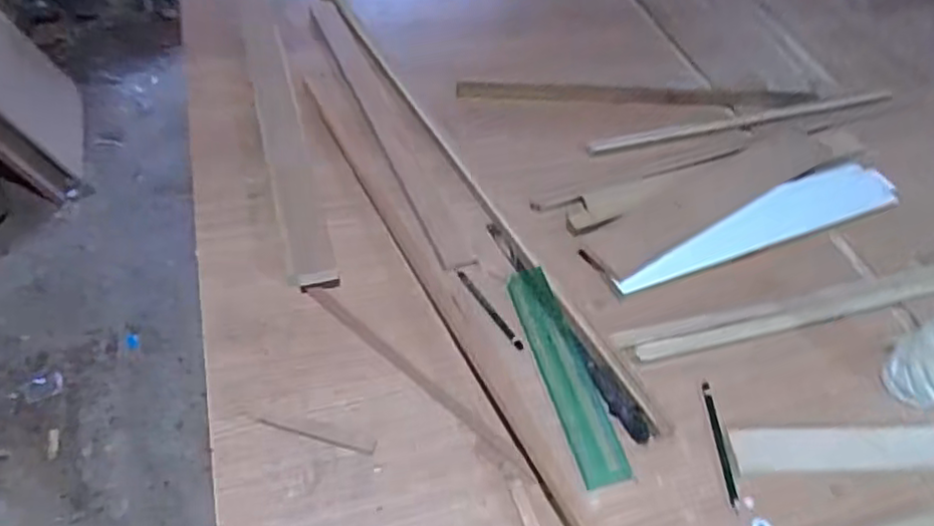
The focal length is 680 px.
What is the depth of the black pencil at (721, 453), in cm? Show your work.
Edges: (704, 381), (736, 509)
Physical size across the line of sight ≈ 13.0 cm
Size in the image = √((736 − 704)² + (509 − 381)²) = 132 px
Depth = focal length × physical size ÷ size in the image = 680 × 13.0 ÷ 132 = 67.0 cm
